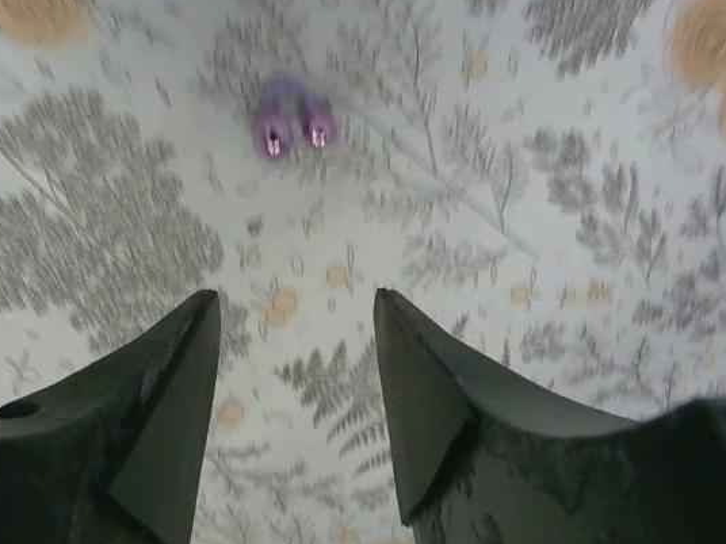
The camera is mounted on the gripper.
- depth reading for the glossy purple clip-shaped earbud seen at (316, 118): 21 cm
